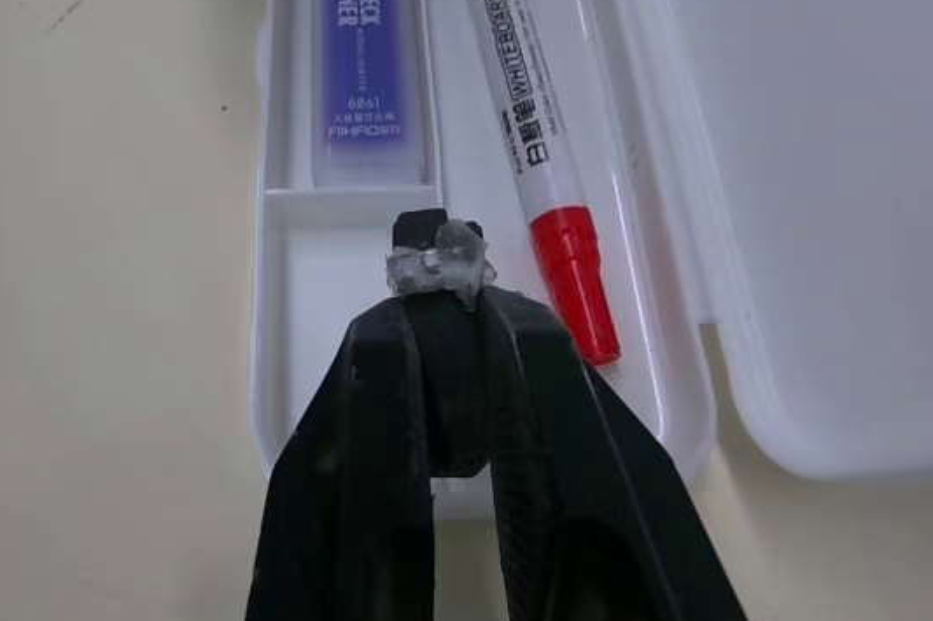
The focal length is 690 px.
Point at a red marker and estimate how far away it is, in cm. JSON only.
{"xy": [552, 195], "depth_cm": 15.5}
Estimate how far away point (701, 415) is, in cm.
14.3
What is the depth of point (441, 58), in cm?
17.7
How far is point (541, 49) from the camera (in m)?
0.173
